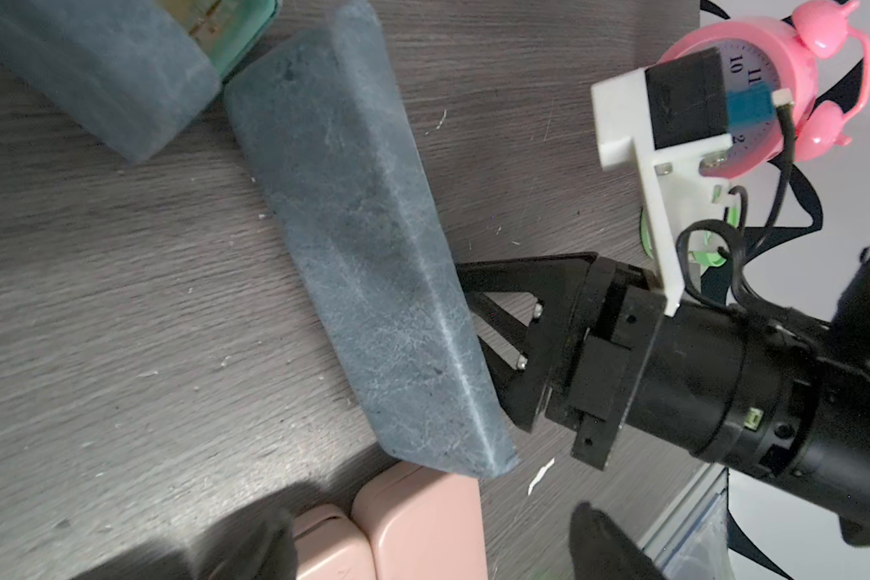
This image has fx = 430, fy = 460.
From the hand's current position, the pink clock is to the right.
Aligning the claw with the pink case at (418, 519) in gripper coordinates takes 0.2 cm to the left and 10.1 cm down.
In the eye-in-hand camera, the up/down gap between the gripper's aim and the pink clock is 9.6 cm up.
